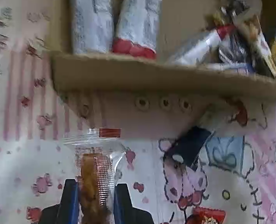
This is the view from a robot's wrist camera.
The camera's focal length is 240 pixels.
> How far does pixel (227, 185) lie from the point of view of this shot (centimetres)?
Approx. 20.9 centimetres.
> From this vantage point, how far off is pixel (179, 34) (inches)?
Approx. 9.2 inches.
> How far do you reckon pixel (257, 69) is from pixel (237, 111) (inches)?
Approx. 2.0 inches.
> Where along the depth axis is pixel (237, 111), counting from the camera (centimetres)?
Approx. 23.6 centimetres.
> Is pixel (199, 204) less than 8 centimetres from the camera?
No.
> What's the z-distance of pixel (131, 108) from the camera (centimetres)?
Approx. 20.5 centimetres.
